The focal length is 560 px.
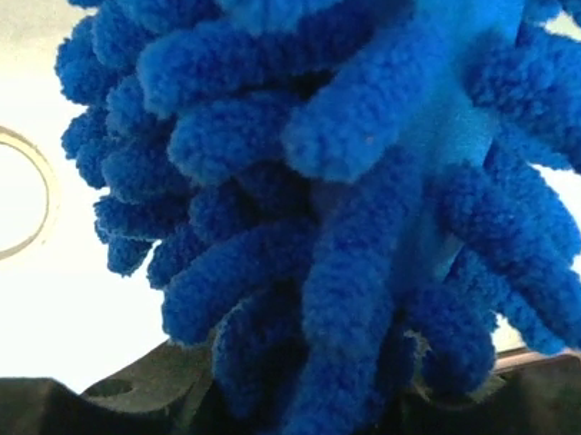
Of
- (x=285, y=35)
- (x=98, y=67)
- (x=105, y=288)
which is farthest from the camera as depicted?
(x=105, y=288)

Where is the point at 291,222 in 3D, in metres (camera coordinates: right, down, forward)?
(0.000, 0.001, 0.079)

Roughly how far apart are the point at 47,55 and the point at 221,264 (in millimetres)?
361

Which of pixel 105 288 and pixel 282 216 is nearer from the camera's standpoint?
pixel 282 216

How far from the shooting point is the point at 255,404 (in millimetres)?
87

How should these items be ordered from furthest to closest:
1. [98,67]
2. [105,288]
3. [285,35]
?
[105,288] > [98,67] > [285,35]

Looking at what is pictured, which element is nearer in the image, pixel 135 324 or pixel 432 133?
pixel 432 133

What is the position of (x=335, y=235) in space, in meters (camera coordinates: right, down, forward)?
(0.006, 0.002, 0.071)

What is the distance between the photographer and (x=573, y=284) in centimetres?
7.7

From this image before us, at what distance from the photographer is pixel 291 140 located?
61 mm

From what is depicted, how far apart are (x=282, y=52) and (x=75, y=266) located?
1.179 feet

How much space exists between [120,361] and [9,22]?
243mm

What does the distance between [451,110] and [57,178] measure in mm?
363

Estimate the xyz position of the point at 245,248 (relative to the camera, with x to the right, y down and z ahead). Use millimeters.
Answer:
(-6, 4, 79)

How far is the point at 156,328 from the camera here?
41.2 cm

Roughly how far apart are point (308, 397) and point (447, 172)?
0.035 meters

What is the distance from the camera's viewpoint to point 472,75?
7.4 cm

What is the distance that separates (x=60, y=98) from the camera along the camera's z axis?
15.27 inches

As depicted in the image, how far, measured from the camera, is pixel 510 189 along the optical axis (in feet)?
0.294

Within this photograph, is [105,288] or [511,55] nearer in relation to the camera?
[511,55]

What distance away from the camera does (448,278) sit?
0.089m

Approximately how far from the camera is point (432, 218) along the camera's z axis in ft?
0.256

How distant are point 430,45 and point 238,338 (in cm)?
4.8
